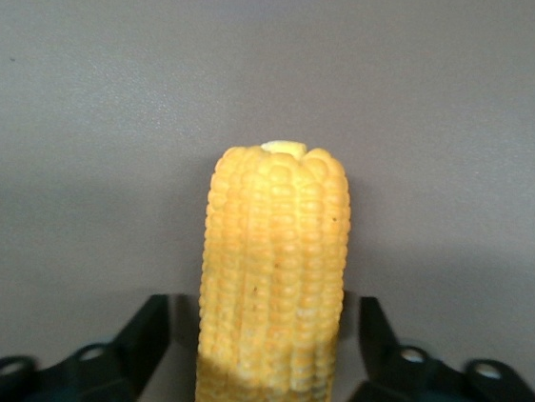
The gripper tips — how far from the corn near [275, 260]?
0.063 m.
